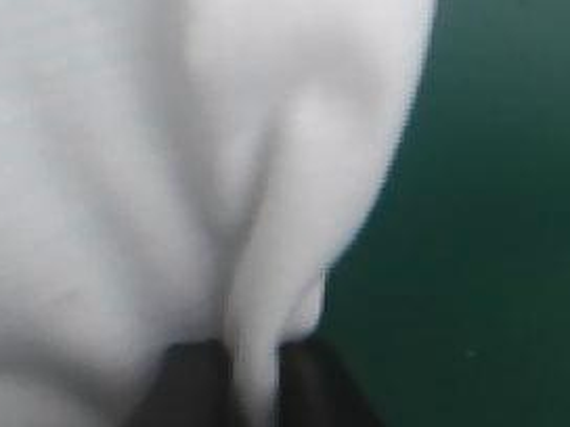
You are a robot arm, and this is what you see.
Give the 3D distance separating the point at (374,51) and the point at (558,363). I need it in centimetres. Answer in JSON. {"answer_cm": 4.4}
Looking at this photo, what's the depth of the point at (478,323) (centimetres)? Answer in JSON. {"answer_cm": 12.2}
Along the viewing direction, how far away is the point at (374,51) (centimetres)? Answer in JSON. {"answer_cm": 11.0}
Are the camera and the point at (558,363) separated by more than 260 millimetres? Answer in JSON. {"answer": false}
